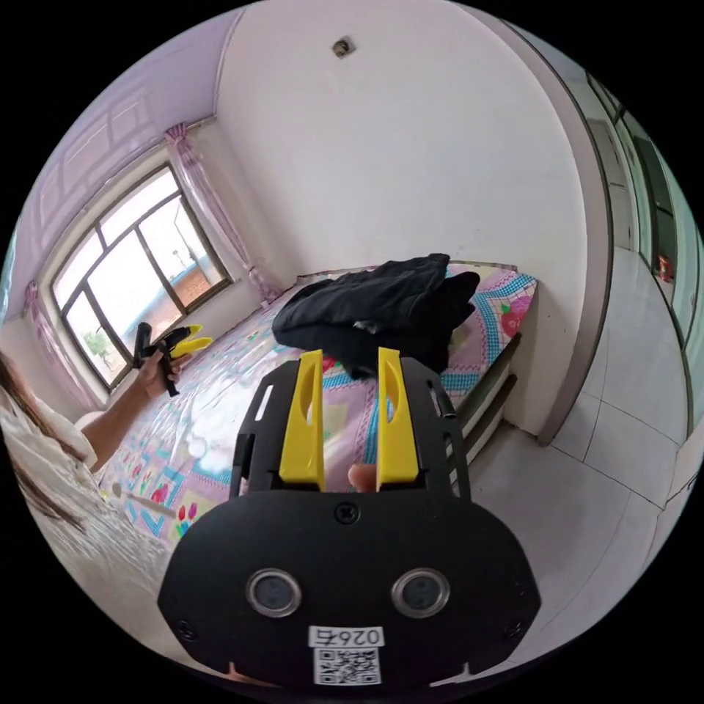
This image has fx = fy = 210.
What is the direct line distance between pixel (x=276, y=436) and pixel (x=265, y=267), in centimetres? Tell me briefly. About 211.5cm.
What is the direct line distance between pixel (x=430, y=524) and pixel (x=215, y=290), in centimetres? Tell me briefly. Straight line: 232.8cm.
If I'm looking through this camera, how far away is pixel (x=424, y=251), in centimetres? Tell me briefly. The camera is 80.4cm from pixel (x=424, y=251).
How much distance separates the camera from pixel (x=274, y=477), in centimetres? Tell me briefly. I'd estimate 5.9cm.
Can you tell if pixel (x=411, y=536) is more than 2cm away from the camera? Yes.
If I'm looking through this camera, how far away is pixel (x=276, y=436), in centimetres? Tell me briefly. Around 7.1cm.
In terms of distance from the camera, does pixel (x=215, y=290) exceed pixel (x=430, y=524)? Yes.
